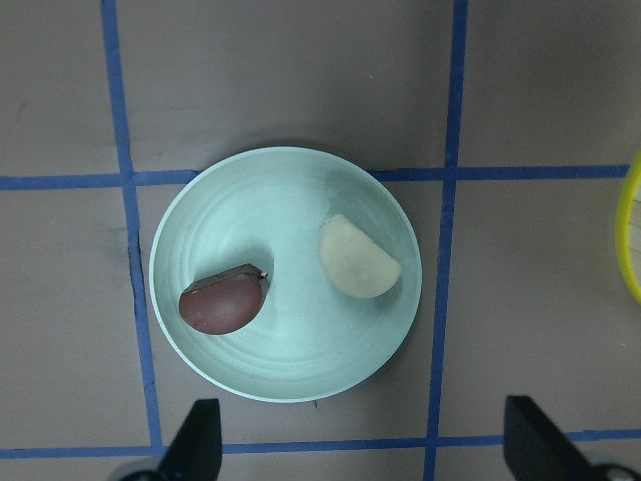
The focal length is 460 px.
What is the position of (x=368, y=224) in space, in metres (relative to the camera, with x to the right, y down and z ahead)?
(0.035, -0.013, 0.356)

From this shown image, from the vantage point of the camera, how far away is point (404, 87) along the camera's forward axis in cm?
33.7

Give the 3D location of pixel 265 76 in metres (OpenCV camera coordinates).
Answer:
(-0.041, -0.118, 0.332)

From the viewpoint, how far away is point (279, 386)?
1.241 feet

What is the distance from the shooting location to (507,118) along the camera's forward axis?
346mm

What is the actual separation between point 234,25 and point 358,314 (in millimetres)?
234

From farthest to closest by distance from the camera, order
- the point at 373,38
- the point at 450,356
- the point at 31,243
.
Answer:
1. the point at 450,356
2. the point at 31,243
3. the point at 373,38

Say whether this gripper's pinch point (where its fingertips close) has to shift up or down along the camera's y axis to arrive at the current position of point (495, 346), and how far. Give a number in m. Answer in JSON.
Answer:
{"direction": "down", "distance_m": 0.031}

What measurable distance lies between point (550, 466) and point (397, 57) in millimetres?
287

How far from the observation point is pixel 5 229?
35.2 cm

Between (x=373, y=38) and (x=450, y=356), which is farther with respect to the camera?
(x=450, y=356)

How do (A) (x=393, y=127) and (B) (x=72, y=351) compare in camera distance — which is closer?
(A) (x=393, y=127)

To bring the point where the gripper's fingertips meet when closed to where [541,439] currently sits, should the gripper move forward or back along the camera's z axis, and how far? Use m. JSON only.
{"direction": "back", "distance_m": 0.040}

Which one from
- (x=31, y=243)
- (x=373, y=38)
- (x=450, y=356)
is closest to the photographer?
(x=373, y=38)

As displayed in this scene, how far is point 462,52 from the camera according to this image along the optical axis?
1.092 feet

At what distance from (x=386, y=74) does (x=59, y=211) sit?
264 millimetres

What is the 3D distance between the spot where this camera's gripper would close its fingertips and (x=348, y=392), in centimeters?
25.1

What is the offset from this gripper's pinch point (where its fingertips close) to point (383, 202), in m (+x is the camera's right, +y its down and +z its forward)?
(0.031, -0.086, 0.180)

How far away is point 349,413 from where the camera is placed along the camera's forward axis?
1.334 ft

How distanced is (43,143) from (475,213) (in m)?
0.328

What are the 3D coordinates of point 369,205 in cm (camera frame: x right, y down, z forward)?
(3.5, -2.7, 34.9)

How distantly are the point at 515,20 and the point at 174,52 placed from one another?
24.2cm

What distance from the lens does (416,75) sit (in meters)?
0.336

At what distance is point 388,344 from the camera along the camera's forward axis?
36.6cm

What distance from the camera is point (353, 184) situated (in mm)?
342

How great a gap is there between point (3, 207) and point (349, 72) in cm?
27.6

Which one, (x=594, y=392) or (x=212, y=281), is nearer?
(x=212, y=281)
